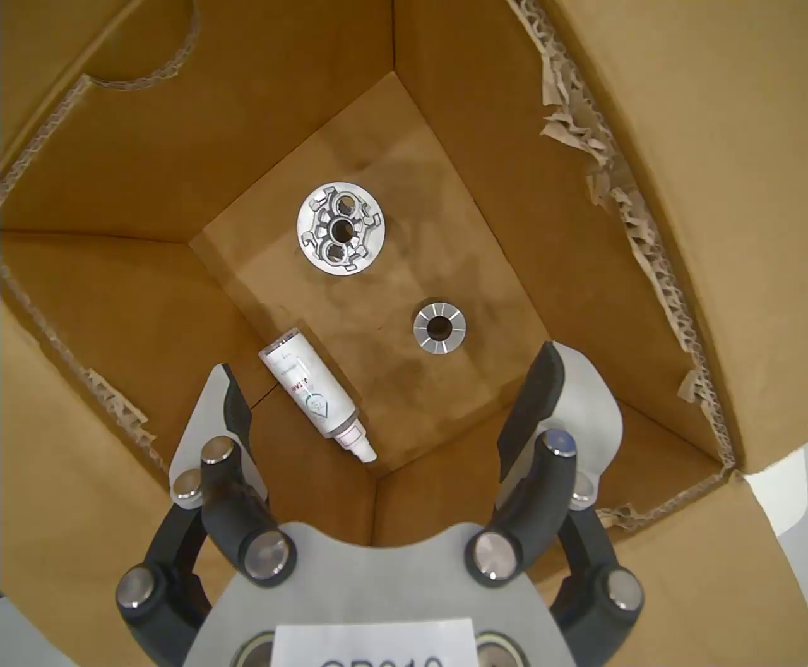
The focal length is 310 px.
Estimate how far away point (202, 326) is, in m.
0.224
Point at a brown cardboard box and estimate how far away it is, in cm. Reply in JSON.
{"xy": [126, 297], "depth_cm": 17.8}
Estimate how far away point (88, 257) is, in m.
0.167
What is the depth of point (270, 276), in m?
0.270
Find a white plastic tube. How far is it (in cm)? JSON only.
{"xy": [314, 393], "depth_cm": 25.6}
